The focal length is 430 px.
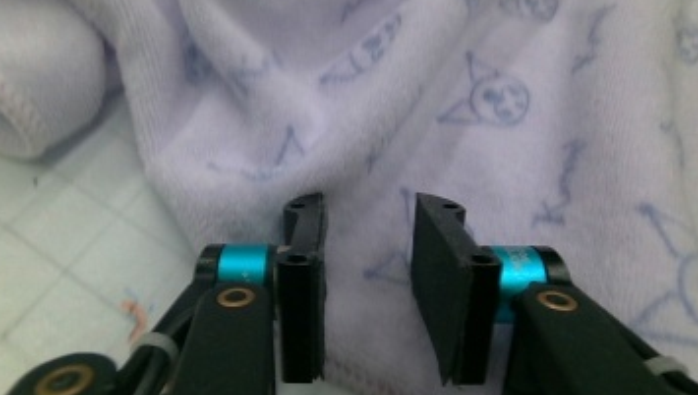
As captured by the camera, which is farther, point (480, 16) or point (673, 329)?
point (480, 16)

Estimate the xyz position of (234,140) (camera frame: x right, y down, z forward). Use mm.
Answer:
(-30, -15, 112)

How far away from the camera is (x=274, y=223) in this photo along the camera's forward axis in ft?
0.323

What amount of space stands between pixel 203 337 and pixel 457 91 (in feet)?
0.367

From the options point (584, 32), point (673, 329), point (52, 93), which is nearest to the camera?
point (673, 329)

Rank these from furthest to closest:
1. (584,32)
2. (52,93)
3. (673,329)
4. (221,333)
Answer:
(584,32) → (52,93) → (673,329) → (221,333)

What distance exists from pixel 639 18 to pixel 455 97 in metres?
0.070

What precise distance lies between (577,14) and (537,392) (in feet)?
0.485

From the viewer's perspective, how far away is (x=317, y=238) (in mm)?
80

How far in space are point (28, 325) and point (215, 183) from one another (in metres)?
0.061

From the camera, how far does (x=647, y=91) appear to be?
0.131 metres

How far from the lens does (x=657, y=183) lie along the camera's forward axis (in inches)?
4.37

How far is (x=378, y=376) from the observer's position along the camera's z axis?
0.085m

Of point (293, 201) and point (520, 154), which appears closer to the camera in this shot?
point (293, 201)

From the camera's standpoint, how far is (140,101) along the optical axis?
107mm

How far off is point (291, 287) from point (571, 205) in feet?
0.262

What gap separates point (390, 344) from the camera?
0.291 feet

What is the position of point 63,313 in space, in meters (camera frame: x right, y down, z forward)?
(-0.072, 0.029, 0.103)

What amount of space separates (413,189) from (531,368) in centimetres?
5.7

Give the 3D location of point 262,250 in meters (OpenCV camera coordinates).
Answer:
(-0.017, 0.010, 0.083)

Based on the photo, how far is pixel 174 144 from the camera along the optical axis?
0.111 meters

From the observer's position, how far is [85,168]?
0.124 meters

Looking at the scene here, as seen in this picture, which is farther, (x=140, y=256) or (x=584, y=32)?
(x=584, y=32)
